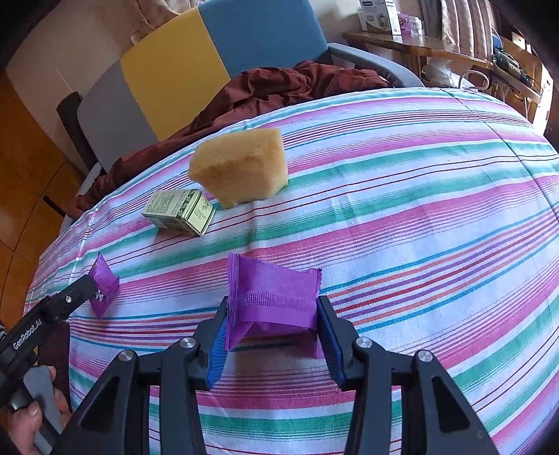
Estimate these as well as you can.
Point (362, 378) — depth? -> The camera is 6.2 centimetres from point (362, 378).
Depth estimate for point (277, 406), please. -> That's 9.8 centimetres.
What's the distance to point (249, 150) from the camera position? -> 13.7 centimetres.
